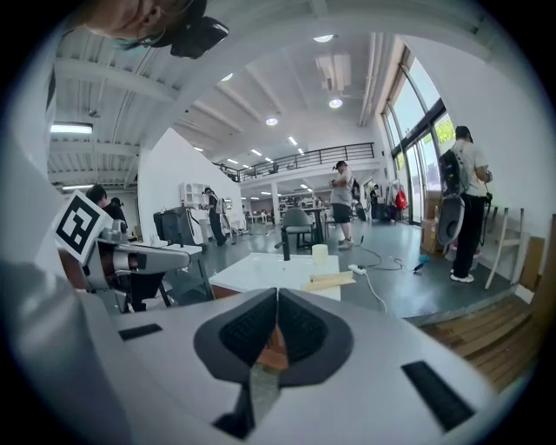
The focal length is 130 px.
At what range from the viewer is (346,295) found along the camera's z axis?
1034 millimetres

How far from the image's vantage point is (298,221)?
190.6cm

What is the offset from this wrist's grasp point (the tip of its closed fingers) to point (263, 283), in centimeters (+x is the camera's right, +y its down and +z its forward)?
(-7.1, 21.9, 45.7)

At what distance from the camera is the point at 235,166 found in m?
8.866

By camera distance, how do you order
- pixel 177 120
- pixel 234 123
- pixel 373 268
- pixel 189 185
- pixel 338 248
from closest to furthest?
pixel 373 268
pixel 338 248
pixel 189 185
pixel 177 120
pixel 234 123

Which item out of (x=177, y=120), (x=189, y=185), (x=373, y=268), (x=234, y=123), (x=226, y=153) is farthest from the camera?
(x=226, y=153)

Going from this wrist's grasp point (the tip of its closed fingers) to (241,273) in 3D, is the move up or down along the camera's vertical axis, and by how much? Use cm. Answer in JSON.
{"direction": "down", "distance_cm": 21.7}

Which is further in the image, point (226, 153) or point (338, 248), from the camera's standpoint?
point (226, 153)

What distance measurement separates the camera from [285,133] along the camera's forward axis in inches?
259.24

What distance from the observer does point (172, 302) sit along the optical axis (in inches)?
52.91

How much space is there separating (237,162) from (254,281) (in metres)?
9.817

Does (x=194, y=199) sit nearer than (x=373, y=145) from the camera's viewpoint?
Yes

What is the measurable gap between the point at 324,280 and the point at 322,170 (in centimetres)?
646.8

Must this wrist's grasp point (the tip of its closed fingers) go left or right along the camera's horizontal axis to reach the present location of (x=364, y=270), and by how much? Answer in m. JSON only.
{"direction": "right", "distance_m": 0.981}

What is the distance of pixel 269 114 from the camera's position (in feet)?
19.521

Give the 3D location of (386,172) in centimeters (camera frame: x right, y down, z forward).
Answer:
(430.3, -211.0, 428.7)

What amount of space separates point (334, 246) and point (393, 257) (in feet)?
3.546

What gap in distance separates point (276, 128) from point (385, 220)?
737.4cm

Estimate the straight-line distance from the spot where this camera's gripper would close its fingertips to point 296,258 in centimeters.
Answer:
72.6

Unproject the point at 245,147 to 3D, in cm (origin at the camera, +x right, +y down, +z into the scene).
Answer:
(-225.3, -491.0, 750.5)

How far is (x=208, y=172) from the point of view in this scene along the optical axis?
4185 millimetres

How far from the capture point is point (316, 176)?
643.2 cm

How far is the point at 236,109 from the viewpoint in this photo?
5.396 meters

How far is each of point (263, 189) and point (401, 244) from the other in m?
6.940

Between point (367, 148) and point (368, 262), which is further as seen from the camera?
point (367, 148)

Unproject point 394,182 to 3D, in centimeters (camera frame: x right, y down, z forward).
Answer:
(373.9, -138.1, 337.6)

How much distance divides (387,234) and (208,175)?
19.102 feet
